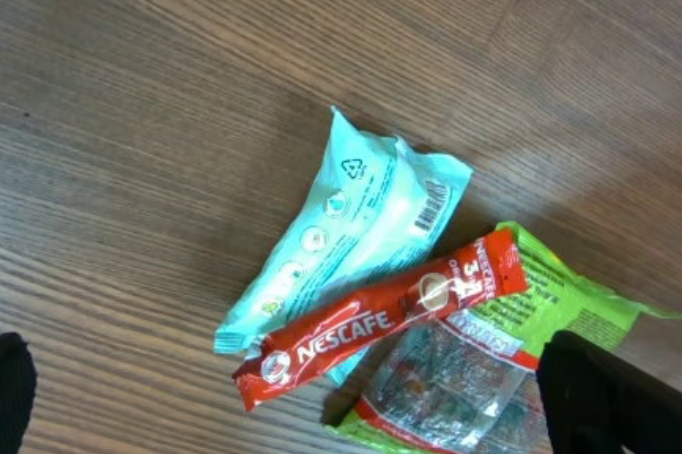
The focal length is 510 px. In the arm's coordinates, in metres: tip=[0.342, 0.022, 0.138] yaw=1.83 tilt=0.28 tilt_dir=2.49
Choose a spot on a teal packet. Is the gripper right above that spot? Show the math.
Teal packet: at (367, 227)
Going straight down, the gripper lands at: (214, 161)
Gap right in the image ≈ 0.065 m
Gap up in the image ≈ -0.025 m
Image right, in the arm's axes = (cos(yaw), sin(yaw)) = (cos(1.83), sin(1.83)) = (-0.256, 0.967)
Image up, in the arm's axes = (-sin(yaw), cos(yaw)) = (-0.967, -0.256)
Move = gap right * image right + gap up * image up = 0.065 * (-0.256, 0.967) + (-0.025) * (-0.967, -0.256) = (0.008, 0.069) m
New position = tip + move = (0.342, 0.022) + (0.008, 0.069) = (0.350, 0.091) m
Distance to move = sqrt(0.008^2 + 0.069^2) = 0.069 m
Lined up (within 0.02 m)? 0.069 >= 0.02, so no
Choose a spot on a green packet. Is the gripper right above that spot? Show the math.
Green packet: at (448, 407)
Going straight down, the gripper lands at: (214, 161)
Gap right in the image ≈ 0.125 m
Gap up in the image ≈ -0.145 m
Image right, in the arm's axes = (cos(yaw), sin(yaw)) = (cos(1.83), sin(1.83)) = (-0.256, 0.967)
Image up, in the arm's axes = (-sin(yaw), cos(yaw)) = (-0.967, -0.256)
Move = gap right * image right + gap up * image up = 0.125 * (-0.256, 0.967) + (-0.145) * (-0.967, -0.256) = (0.108, 0.158) m
New position = tip + move = (0.342, 0.022) + (0.108, 0.158) = (0.450, 0.180) m
Distance to move = sqrt(0.108^2 + 0.158^2) = 0.191 m
Lined up (within 0.02 m)? 0.191 >= 0.02, so no
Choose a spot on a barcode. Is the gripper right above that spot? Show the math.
Barcode: at (437, 191)
Going straight down, the gripper lands at: (214, 161)
Gap right in the image ≈ 0.102 m
Gap up in the image ≈ -0.014 m
Image right, in the arm's axes = (cos(yaw), sin(yaw)) = (cos(1.83), sin(1.83)) = (-0.256, 0.967)
Image up, in the arm's axes = (-sin(yaw), cos(yaw)) = (-0.967, -0.256)
Move = gap right * image right + gap up * image up = 0.102 * (-0.256, 0.967) + (-0.014) * (-0.967, -0.256) = (-0.013, 0.102) m
New position = tip + move = (0.342, 0.022) + (-0.013, 0.102) = (0.329, 0.124) m
Distance to move = sqrt((-0.013)^2 + 0.102^2) = 0.103 m
Lined up (within 0.02 m)? 0.103 >= 0.02, so no
